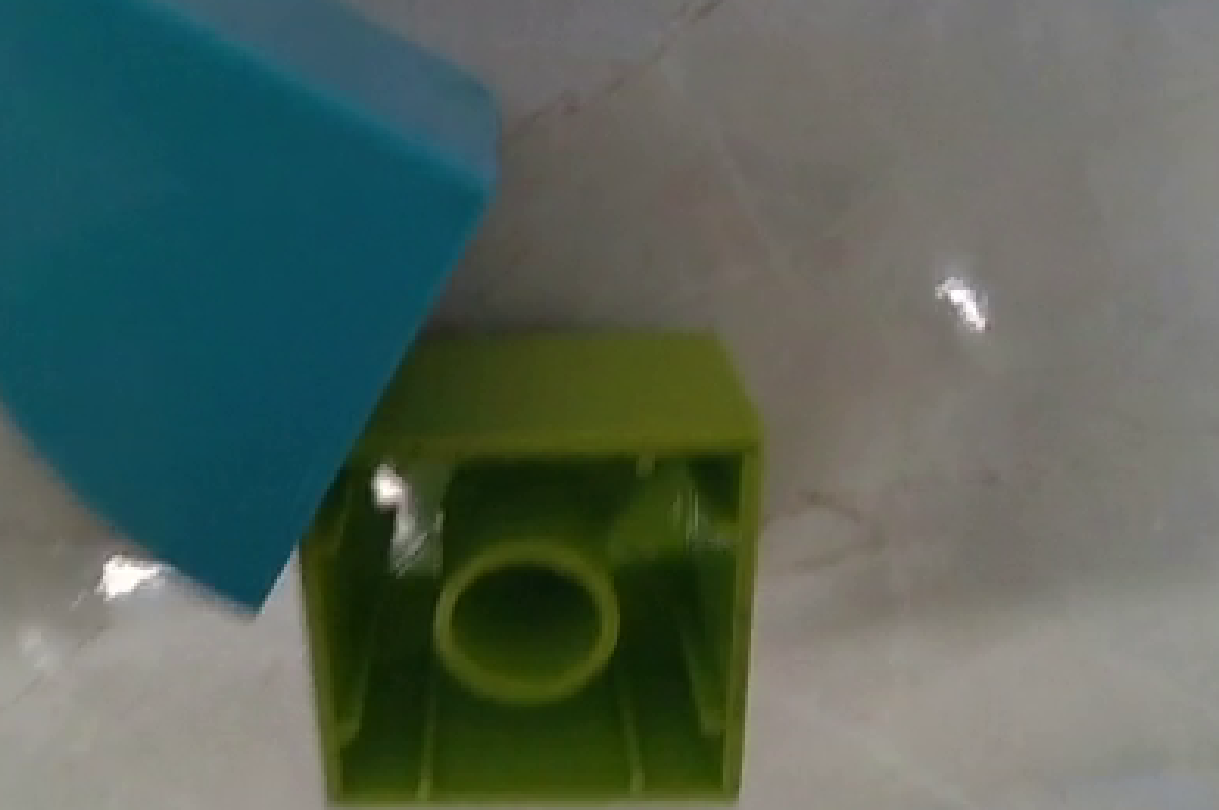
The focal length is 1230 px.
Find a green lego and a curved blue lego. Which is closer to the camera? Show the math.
Green lego: pixel (537, 581), depth ≈ 9.4 cm
Curved blue lego: pixel (185, 222), depth ≈ 6.6 cm
Depths: 6.6 < 9.4
Closer to the camera: curved blue lego
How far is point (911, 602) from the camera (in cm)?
11.1
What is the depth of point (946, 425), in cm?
10.4
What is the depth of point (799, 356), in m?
0.10
